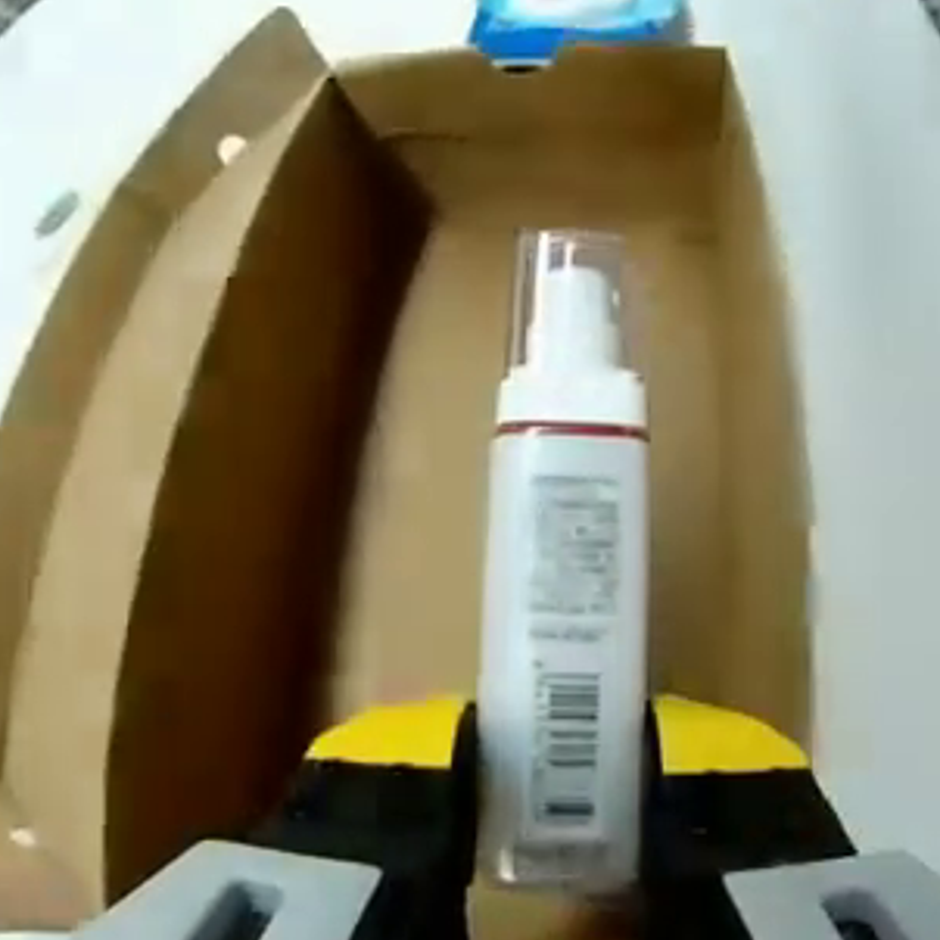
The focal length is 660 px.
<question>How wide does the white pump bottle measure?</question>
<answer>27 millimetres</answer>
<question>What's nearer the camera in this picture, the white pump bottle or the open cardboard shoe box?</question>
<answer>the white pump bottle</answer>
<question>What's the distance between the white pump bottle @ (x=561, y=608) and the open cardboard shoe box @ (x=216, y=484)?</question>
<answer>120 millimetres</answer>
